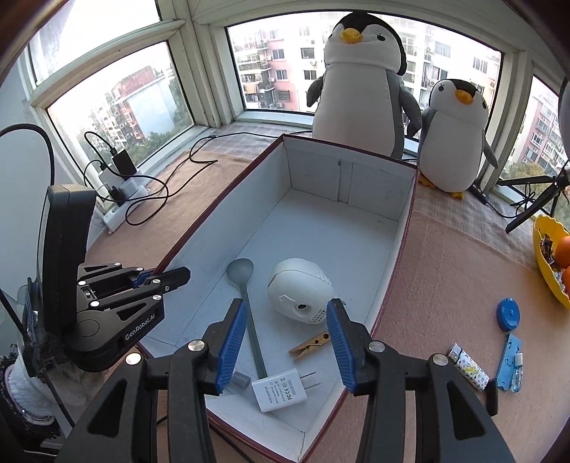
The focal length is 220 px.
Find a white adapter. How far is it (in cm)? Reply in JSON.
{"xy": [284, 389], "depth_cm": 17.4}
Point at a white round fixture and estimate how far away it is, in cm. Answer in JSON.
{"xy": [299, 290], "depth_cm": 19.1}
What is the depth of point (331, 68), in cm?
26.8
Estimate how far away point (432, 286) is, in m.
0.23
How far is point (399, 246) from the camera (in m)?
0.17
